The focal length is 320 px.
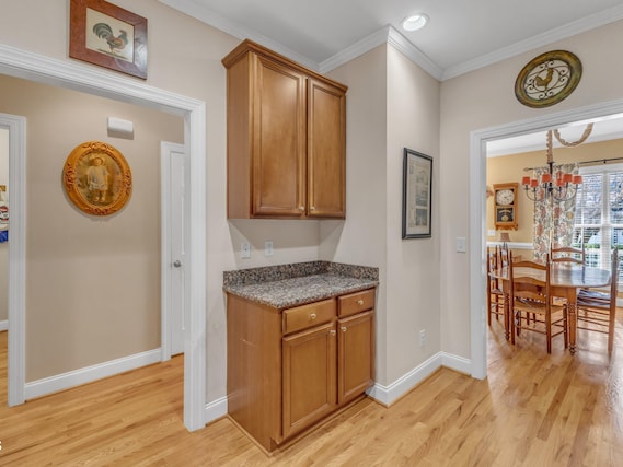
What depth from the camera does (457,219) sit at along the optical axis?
290cm

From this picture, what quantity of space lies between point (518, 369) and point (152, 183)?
3.90m

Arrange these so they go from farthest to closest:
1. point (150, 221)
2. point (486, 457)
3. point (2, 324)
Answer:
point (2, 324) > point (150, 221) > point (486, 457)

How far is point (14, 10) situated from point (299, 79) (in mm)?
1552

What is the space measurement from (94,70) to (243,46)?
867 millimetres

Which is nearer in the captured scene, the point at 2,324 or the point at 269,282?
the point at 269,282

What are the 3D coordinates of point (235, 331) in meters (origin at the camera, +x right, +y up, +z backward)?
(-0.52, -0.67, -2.18)

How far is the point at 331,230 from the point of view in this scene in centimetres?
284

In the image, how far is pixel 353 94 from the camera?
8.66ft

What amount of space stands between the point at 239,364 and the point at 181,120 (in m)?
2.49

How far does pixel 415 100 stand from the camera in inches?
106

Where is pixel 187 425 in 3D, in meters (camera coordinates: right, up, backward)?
(-0.82, -1.29, -2.14)

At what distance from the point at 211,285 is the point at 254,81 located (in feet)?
4.60

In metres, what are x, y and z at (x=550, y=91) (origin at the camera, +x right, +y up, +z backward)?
(1.81, 1.08, -2.38)

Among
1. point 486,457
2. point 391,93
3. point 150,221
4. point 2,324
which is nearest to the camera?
point 486,457

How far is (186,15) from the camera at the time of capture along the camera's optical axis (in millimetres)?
2097

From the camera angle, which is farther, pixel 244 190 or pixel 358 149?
pixel 358 149

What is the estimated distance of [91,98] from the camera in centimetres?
275

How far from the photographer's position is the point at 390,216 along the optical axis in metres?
2.42

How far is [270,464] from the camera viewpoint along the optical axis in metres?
1.81

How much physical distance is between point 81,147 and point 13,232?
32.8 inches

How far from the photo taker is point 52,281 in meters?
2.58

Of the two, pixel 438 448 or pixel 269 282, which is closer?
pixel 438 448
